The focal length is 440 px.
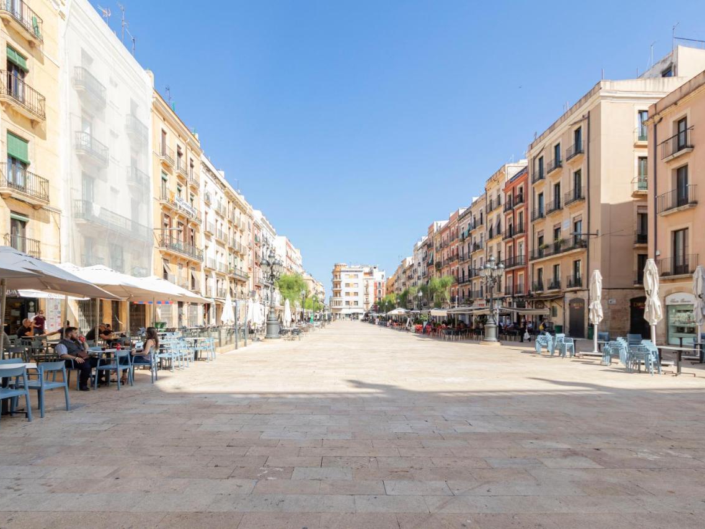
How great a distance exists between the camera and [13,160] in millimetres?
15751

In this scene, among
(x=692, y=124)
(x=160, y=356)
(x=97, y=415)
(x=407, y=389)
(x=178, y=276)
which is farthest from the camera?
(x=178, y=276)

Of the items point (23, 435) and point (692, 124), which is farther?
point (692, 124)

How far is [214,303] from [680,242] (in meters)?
32.0

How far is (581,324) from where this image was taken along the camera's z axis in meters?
26.6

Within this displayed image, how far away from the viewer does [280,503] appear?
11.9ft

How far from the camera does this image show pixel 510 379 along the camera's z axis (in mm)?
10325

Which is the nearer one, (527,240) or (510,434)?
(510,434)

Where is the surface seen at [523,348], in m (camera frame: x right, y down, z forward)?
(8.06, 3.97, 20.58)

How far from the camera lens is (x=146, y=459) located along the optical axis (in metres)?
4.63

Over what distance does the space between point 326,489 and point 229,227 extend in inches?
1613

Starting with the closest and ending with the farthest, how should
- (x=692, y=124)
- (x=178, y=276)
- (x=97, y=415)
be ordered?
(x=97, y=415), (x=692, y=124), (x=178, y=276)

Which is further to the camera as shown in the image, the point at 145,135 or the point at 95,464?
the point at 145,135

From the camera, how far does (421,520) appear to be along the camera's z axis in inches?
133

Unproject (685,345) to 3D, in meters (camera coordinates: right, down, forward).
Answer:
(12.40, 3.03, 16.19)

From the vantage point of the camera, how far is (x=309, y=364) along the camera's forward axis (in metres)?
13.2

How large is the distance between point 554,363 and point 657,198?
12578 mm

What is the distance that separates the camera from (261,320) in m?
24.9

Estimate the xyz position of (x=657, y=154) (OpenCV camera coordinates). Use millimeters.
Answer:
(14809, -5353, 21131)

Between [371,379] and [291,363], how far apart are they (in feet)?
12.9

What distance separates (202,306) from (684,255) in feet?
102

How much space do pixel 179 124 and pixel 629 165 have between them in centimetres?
2860

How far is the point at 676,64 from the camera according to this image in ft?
85.2
